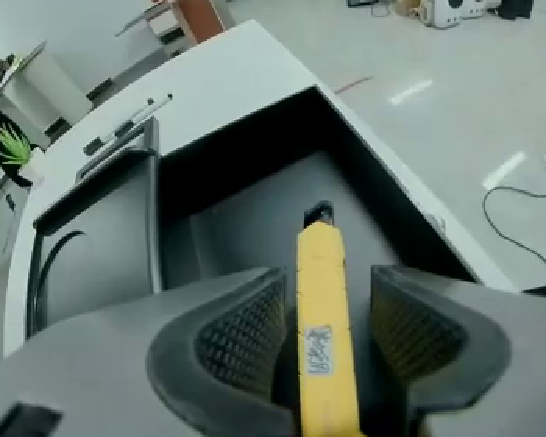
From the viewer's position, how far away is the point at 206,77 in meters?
0.328

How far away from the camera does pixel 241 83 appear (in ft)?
0.930

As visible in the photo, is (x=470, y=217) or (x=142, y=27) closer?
(x=470, y=217)

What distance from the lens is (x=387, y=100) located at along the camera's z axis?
1.132 meters

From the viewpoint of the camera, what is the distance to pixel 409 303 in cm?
8.5

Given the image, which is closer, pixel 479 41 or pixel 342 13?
pixel 479 41

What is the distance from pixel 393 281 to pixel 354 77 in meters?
1.611

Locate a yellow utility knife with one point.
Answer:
[320,337]

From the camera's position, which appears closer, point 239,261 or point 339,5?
point 239,261

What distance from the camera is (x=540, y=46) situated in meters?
0.723

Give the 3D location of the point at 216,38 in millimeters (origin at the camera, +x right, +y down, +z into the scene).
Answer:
(-140, -363, 406)

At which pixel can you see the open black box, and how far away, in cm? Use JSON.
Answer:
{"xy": [236, 172], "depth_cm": 19.1}

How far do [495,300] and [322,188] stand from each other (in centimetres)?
13.3

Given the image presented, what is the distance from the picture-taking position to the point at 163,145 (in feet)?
0.937

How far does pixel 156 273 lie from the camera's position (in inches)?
4.68

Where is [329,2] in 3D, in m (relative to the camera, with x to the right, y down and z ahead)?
(0.539, -2.458, 1.914)

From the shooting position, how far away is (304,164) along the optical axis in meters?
0.188

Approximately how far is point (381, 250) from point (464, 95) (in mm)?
1461

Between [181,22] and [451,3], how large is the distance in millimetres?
2233
